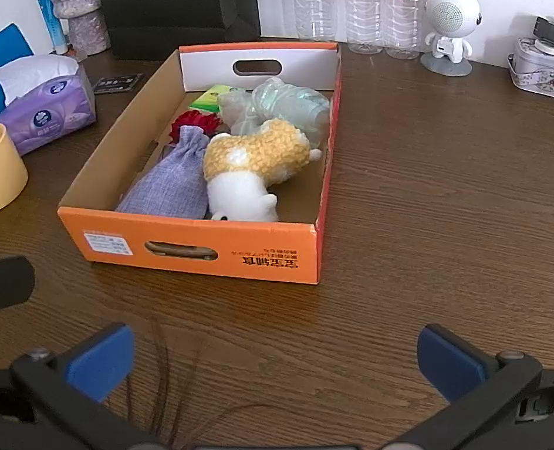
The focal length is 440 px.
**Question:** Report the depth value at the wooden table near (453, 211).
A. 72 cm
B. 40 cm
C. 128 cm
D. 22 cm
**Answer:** B

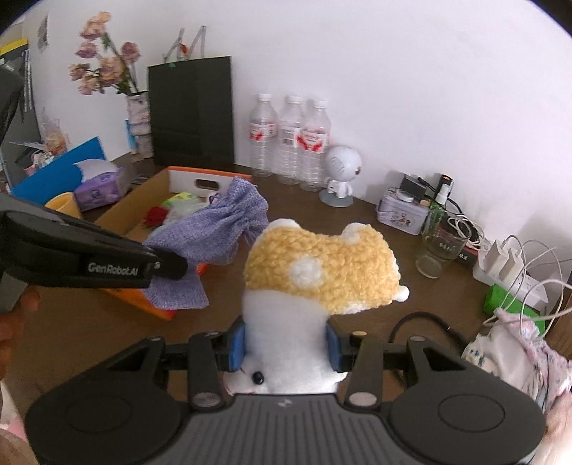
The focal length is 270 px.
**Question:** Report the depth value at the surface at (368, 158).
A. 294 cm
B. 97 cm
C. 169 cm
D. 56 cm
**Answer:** D

